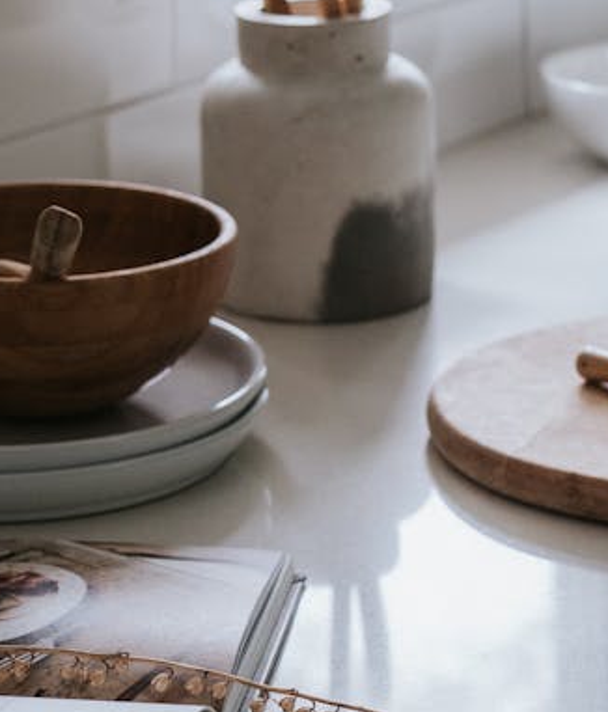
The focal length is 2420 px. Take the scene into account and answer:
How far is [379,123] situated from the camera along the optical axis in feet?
5.22

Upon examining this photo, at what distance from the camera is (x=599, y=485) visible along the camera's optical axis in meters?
1.30

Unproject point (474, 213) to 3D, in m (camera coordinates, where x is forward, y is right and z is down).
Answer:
(1.89, 0.13, -0.11)

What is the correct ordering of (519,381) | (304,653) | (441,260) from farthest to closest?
1. (441,260)
2. (519,381)
3. (304,653)

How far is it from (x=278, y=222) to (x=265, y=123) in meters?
0.07

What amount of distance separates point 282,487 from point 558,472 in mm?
169

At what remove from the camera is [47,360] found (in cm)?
134

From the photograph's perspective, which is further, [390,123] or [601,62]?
[601,62]

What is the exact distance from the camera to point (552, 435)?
4.47 feet

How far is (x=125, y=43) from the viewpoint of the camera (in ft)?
5.63

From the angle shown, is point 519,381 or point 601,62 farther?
point 601,62

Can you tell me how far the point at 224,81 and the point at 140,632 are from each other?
592 mm

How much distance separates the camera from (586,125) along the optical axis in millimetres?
1974

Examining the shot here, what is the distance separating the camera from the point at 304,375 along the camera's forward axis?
1.56 meters

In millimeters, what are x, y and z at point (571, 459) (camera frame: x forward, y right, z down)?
(1326, 147, 57)

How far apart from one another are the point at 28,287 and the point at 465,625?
307 mm

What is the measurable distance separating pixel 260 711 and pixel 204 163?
60 centimetres

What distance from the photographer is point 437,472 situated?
1.39 meters

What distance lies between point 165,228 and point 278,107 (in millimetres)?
145

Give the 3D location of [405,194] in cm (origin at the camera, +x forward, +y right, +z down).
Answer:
(162, 7, -11)

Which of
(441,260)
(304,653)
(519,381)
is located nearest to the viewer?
(304,653)

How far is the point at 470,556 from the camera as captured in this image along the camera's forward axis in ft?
4.20
